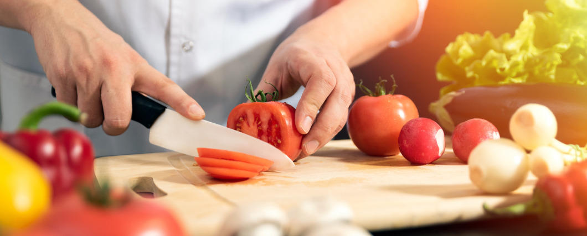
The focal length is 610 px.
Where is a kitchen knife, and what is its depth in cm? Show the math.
Position in the image: (197, 134)
Edge pixels: (51, 89), (293, 163)
Apparent span = sqrt((293 - 51)^2 + (163 - 89)^2) = 253 px
Physical span ≈ 26.5 cm
Depth = focal length * physical span / apparent span = 610 * 26.5 / 253 = 63.9 cm
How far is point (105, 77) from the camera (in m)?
0.639
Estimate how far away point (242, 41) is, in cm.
85.1
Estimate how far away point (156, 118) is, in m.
0.649
